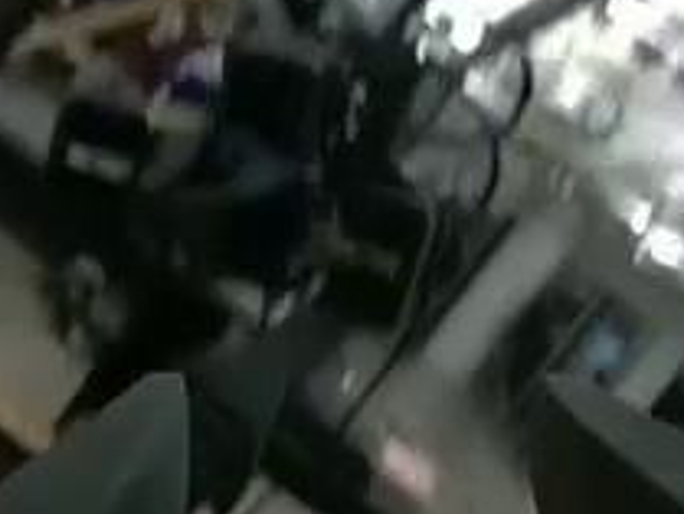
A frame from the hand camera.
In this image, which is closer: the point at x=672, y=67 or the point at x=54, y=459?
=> The point at x=54, y=459 is nearer.
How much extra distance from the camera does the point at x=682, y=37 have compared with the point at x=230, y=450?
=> Around 3126 millimetres, I think.
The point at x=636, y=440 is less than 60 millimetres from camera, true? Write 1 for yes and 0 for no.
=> 0
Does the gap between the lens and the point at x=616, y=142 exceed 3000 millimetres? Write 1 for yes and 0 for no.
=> 1
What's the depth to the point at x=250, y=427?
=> I'd say 709 millimetres.
